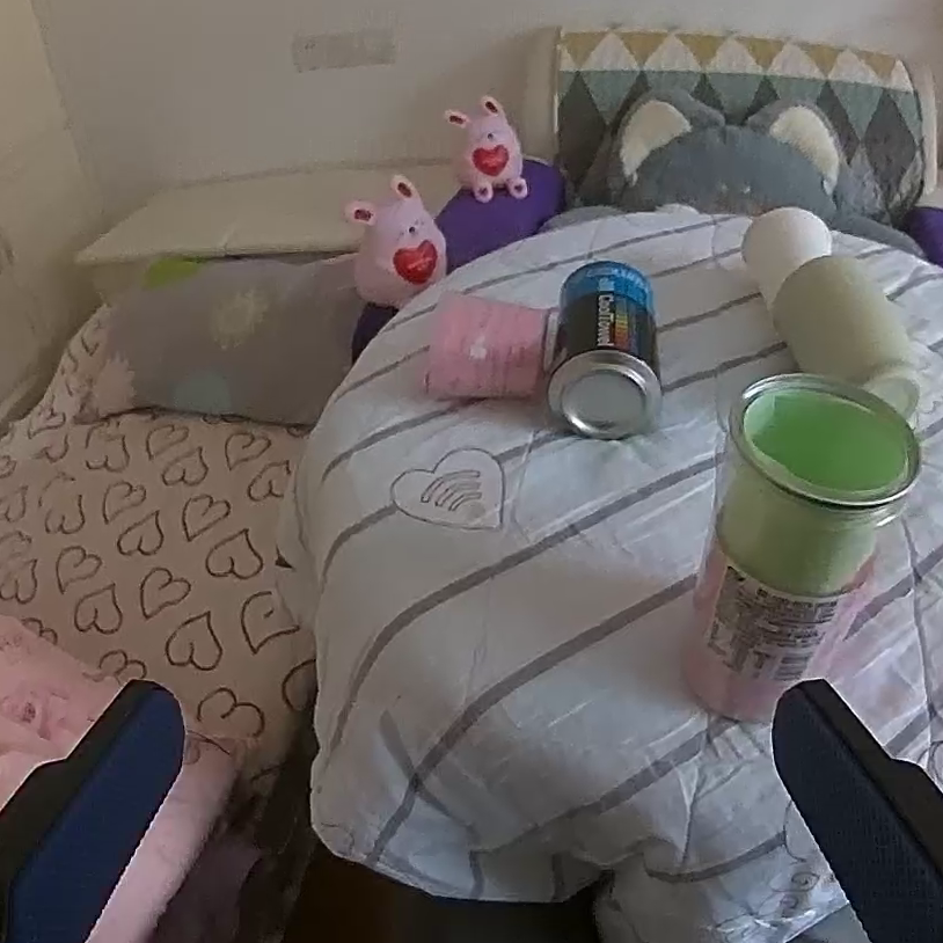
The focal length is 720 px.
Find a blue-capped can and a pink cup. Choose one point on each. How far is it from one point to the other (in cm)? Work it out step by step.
Blue-capped can: pixel (607, 390), depth ~ 38.6 cm
Pink cup: pixel (485, 348), depth ~ 41.6 cm
Offset in the image plane ~ 7.2 cm
Depth offset = 41.6 - 38.6 = 3.0 cm
Total distance = sqrt(offset in the image plane**2 + depth offset**2) = sqrt(7.2**2 + 3.0**2) = 7.8 cm
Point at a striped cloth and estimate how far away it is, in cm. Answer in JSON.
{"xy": [491, 578], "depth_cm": 34.6}
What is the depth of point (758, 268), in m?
0.48
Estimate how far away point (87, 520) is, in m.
1.05
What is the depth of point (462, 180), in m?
1.06
